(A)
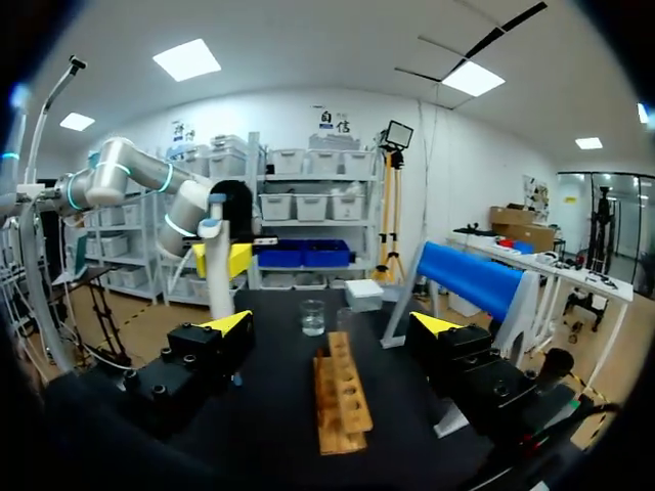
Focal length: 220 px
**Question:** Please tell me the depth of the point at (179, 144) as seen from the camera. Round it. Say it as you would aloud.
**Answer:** two hundred twelve centimetres

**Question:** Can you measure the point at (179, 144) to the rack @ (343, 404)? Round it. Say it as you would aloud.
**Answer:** three hundred thirteen centimetres

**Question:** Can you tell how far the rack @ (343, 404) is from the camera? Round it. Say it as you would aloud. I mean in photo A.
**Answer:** twenty-three centimetres

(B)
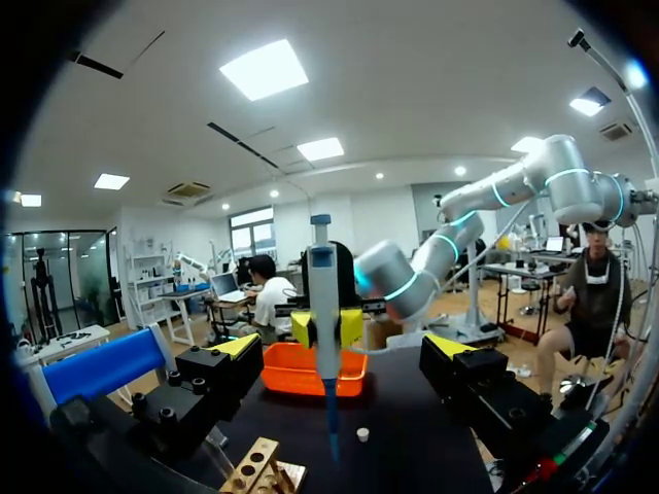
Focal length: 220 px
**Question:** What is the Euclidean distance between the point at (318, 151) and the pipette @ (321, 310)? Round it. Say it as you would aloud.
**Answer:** three hundred twenty-five centimetres

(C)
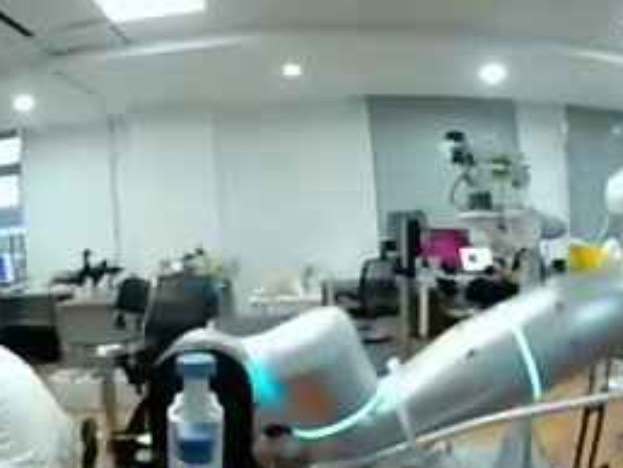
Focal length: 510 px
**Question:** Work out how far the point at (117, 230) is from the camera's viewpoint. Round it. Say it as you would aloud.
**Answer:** four hundred eighty-four centimetres

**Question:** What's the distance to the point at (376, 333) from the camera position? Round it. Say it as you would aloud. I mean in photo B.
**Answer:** two hundred twenty-seven centimetres

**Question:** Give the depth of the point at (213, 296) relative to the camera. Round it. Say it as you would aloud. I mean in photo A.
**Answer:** eighteen centimetres

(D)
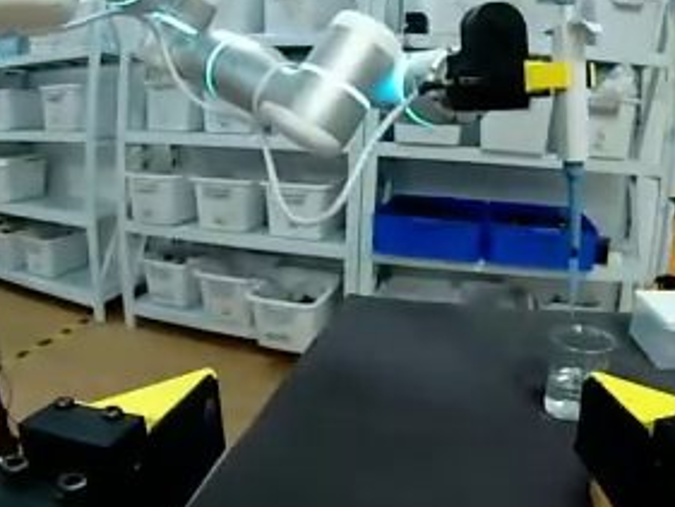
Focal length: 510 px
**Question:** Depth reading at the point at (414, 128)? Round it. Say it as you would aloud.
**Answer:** one hundred eighty-one centimetres

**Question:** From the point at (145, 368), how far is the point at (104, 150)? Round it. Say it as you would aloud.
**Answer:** one hundred twenty-seven centimetres

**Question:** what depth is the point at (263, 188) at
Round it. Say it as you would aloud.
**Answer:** two hundred fifteen centimetres

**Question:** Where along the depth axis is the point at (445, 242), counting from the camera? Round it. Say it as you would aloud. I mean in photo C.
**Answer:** five hundred fifteen centimetres

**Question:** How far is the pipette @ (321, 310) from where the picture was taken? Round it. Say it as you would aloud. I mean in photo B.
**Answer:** eighteen centimetres

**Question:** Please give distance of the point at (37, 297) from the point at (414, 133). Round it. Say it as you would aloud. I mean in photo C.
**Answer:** four hundred nineteen centimetres

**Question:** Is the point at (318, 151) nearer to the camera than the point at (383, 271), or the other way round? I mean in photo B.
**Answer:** the point at (383, 271)

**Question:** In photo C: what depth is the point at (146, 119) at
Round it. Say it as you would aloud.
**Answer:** four hundred eighty-four centimetres

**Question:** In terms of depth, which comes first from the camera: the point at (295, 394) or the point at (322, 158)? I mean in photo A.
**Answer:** the point at (295, 394)

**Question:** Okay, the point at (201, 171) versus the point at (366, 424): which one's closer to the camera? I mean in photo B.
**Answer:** the point at (366, 424)

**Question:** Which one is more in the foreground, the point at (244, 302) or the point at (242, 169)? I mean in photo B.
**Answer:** the point at (244, 302)

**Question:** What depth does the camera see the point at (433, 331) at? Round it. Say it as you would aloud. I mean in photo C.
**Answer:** four hundred sixty-three centimetres

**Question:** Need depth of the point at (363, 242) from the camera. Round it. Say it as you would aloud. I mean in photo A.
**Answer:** two hundred fifty-three centimetres

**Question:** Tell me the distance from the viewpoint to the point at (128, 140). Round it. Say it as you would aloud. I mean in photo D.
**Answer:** two hundred nineteen centimetres

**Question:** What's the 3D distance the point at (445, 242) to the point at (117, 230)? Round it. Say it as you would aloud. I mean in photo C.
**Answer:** three hundred thirty-one centimetres

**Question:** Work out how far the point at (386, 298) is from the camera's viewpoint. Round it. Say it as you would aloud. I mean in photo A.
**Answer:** seventy centimetres

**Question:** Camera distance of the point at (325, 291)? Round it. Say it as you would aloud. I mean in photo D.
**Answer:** two hundred seventeen centimetres

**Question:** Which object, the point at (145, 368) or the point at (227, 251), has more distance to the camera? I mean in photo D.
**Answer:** the point at (227, 251)

